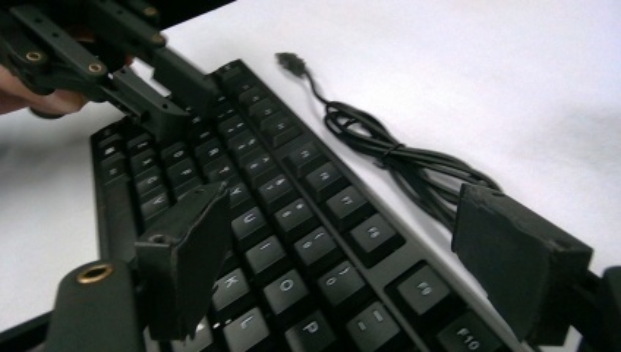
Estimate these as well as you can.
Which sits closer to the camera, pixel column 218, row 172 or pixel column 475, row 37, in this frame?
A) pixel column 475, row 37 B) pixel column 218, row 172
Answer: B)
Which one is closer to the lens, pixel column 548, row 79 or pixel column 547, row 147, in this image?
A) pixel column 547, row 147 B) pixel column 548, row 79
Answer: A)
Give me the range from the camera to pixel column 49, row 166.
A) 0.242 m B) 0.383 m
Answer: A)
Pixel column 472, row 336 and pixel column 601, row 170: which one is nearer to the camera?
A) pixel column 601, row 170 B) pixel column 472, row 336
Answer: B)
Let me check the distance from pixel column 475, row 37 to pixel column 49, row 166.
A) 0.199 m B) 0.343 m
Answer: B)
